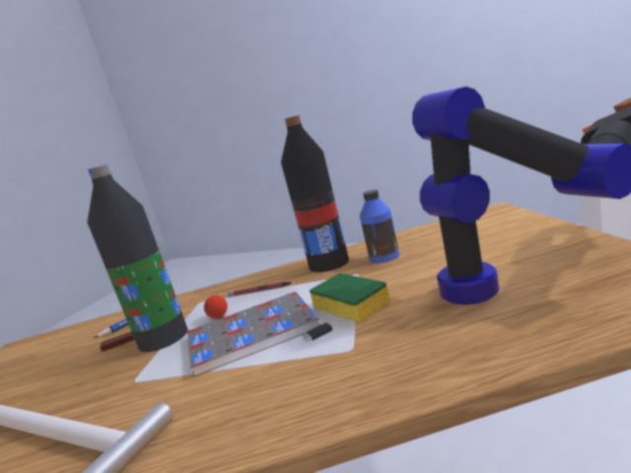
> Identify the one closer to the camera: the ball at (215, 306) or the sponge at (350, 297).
Pretty sure it's the sponge.
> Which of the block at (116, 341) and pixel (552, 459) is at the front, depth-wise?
The block at (116, 341), I think.
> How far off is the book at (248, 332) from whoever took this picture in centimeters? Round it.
68 centimetres from the camera.
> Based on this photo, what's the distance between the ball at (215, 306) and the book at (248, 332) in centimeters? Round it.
roughly 13 centimetres
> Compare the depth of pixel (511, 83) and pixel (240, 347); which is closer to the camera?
Pixel (240, 347) is nearer.
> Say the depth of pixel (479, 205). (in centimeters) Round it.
I'd estimate 59 centimetres.
